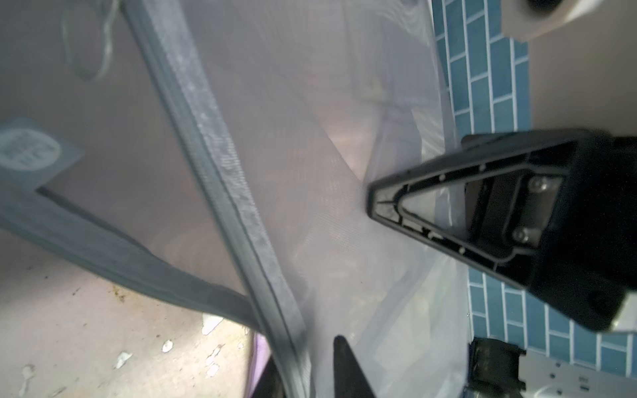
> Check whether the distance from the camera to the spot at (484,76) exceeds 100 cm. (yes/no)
No
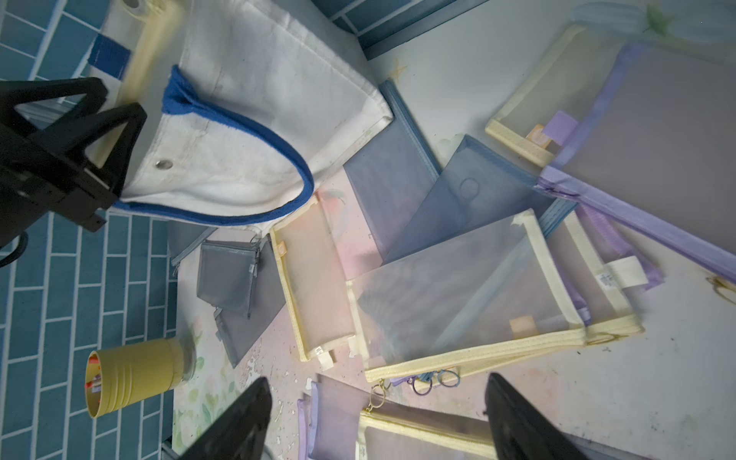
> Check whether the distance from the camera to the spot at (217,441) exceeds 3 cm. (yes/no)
Yes
